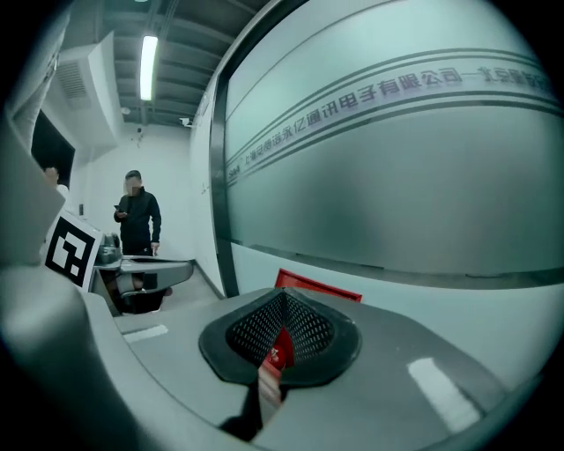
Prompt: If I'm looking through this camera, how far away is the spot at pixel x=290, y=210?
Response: Approx. 53.8 cm.

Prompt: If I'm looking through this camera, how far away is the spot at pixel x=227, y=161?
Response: Approx. 91.2 cm.

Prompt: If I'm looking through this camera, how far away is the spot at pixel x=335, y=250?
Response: Approx. 41.9 cm.

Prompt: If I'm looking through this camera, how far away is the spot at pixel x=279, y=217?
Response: Approx. 58.8 cm.

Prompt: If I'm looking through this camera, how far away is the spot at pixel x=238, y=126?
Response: Approx. 76.4 cm.

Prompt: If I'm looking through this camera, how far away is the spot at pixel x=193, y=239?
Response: Approx. 216.9 cm.

